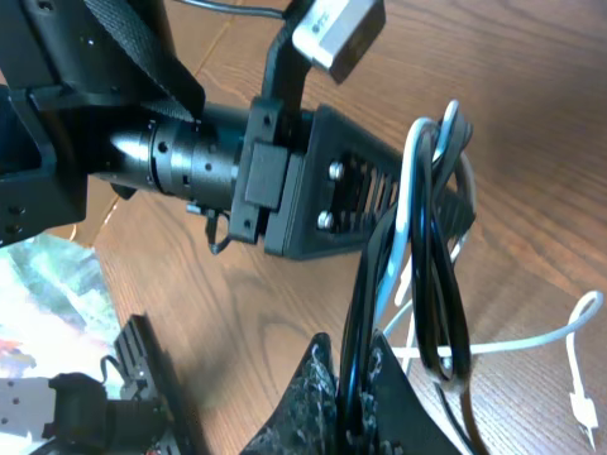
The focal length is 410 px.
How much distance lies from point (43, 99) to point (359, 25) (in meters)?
0.144

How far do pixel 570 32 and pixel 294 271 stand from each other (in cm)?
37.6

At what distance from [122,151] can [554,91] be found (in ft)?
1.165

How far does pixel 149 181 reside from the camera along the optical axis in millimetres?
215

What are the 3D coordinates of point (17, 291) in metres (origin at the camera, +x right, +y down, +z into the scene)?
(-0.626, 0.140, 0.954)

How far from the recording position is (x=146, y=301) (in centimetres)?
71.3

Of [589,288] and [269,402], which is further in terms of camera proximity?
[269,402]

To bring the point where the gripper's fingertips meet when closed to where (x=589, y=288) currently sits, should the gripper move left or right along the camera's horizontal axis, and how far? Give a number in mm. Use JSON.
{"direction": "right", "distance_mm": 200}

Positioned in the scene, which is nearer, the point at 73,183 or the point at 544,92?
the point at 73,183

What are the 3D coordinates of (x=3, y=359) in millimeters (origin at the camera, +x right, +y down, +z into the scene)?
(-686, 304, 1000)

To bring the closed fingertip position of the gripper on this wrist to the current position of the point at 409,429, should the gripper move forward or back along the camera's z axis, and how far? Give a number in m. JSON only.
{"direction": "back", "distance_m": 0.036}

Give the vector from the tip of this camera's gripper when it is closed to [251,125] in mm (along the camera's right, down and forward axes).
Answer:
(-29, -77, 78)

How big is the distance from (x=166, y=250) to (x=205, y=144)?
0.560 m

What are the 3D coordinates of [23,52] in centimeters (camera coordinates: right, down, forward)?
(-11.2, -7.1, 17.4)

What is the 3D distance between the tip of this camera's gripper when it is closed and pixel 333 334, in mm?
339

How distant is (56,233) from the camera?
0.936 meters

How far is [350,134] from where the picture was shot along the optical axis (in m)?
0.164

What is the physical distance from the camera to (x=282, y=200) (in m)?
0.170

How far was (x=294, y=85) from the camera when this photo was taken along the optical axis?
200mm

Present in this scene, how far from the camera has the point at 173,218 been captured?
2.455 feet

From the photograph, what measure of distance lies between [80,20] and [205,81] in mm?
743

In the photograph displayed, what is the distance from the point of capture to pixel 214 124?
0.204 metres

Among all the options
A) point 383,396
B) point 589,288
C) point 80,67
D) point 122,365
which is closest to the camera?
point 383,396

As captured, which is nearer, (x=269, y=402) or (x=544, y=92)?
(x=544, y=92)

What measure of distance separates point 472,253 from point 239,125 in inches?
9.61

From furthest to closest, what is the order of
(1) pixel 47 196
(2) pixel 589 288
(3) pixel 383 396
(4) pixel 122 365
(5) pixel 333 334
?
(4) pixel 122 365 → (5) pixel 333 334 → (2) pixel 589 288 → (1) pixel 47 196 → (3) pixel 383 396

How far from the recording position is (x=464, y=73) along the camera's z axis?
0.424 meters
